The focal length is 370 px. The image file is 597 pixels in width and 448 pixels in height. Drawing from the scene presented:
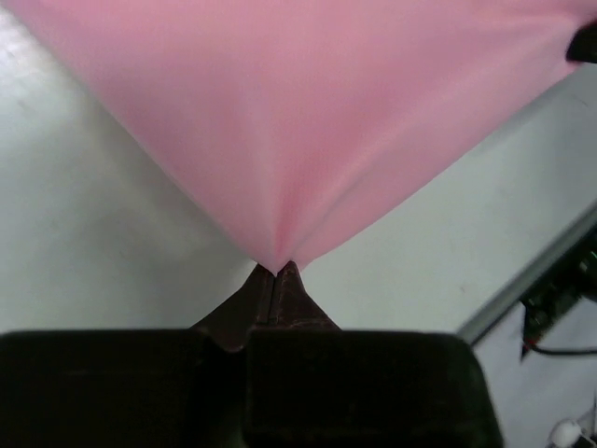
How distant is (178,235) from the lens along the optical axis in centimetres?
17.8

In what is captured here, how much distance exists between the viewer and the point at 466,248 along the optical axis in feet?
0.986

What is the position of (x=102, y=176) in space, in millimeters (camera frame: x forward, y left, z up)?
(154, 80, 21)

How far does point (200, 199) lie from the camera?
168 millimetres

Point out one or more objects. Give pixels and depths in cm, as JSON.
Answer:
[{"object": "t-shirt", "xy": [298, 140], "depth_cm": 16.8}]

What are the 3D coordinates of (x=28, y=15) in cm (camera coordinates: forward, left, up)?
(12.3, 8.9, 7.2)

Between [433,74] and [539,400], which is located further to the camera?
[539,400]

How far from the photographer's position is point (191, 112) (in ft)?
0.491

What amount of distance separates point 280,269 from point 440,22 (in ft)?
0.495

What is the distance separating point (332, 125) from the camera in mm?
174

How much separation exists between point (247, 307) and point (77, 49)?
0.111 m

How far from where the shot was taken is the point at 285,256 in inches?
5.52

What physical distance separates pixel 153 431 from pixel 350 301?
0.231 meters

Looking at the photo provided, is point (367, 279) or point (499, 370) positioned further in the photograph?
point (499, 370)

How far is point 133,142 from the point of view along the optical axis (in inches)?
6.09

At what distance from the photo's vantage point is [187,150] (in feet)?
0.513

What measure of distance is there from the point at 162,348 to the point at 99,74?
5.27 inches

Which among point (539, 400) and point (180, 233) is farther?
point (539, 400)
